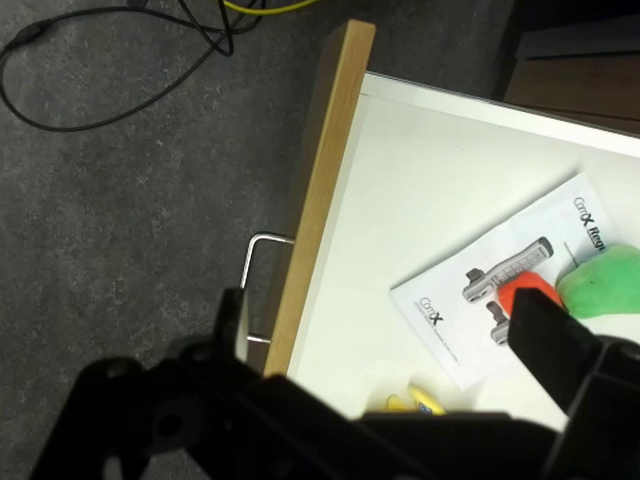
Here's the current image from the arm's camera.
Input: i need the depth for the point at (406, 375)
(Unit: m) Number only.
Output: 0.529
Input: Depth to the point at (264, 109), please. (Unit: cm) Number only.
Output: 112.7
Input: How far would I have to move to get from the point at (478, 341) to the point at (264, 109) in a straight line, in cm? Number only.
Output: 78.9
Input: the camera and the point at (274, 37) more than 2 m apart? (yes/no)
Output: No
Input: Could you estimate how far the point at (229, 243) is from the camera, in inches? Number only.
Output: 48.5
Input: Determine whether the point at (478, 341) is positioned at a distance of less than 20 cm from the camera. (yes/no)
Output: No
